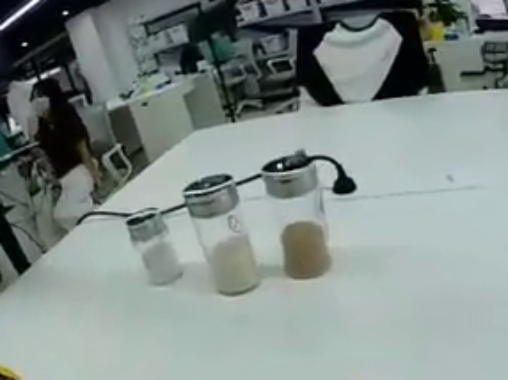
- Report the depth value at the seasoning bottle seen at (212, 197). Roughly is fine.
- approx. 14 inches
- Check whether the seasoning bottle seen at (212, 197) measures more than 3 inches from side to side.
- no
- Along whichever side is longest, how long is the seasoning bottle seen at (212, 197)? Roughly is fine.
- approx. 5 inches
